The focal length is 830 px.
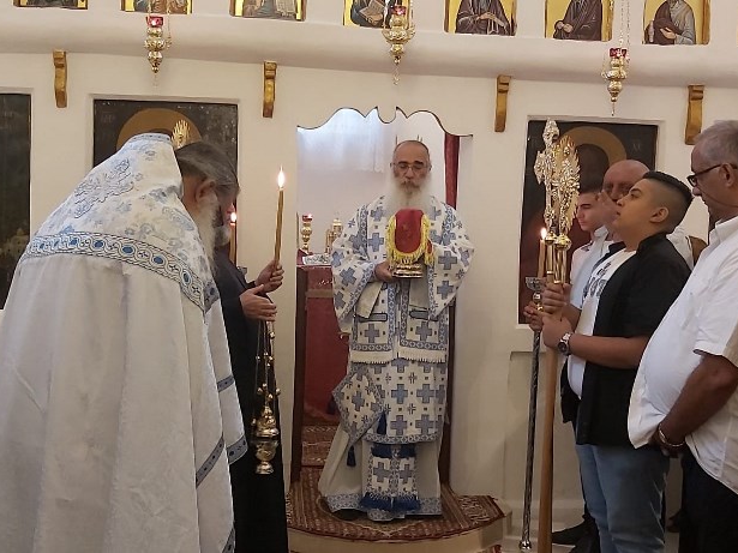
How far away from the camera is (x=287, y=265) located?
466cm

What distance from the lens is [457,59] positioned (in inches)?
182

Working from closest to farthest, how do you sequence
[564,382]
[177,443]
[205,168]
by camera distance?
[177,443]
[205,168]
[564,382]

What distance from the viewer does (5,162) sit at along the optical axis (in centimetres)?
455

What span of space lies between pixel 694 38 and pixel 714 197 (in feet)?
8.50

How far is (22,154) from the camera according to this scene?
4.55 meters

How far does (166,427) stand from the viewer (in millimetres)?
1927

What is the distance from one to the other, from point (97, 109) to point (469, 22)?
7.00 ft

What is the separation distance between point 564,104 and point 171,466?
353 cm

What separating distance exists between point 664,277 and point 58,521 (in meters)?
2.09

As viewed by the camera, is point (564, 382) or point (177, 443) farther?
point (564, 382)

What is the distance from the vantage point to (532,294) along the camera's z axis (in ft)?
16.0

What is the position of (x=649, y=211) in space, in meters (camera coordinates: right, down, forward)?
(1.00, -0.23, 2.99)

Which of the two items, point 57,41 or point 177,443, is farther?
point 57,41

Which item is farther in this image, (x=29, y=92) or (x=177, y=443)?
(x=29, y=92)

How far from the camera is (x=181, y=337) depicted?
1930 millimetres

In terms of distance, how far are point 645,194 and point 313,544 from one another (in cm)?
238

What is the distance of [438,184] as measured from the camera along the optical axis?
6.23m

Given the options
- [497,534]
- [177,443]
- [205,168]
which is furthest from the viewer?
[497,534]

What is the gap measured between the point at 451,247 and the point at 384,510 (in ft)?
4.68

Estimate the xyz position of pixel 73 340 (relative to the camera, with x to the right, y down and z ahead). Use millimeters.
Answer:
(-686, 148, 1920)

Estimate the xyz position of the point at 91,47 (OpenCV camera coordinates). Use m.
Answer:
(-1.49, -1.23, 4.44)

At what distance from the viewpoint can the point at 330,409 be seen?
643cm
